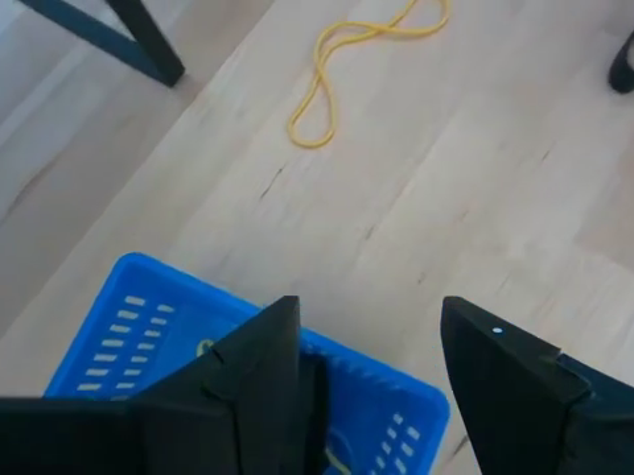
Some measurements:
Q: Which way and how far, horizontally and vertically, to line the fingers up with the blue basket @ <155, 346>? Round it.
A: Left: 4 in and down: 3 in
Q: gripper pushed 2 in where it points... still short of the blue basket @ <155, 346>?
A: Yes
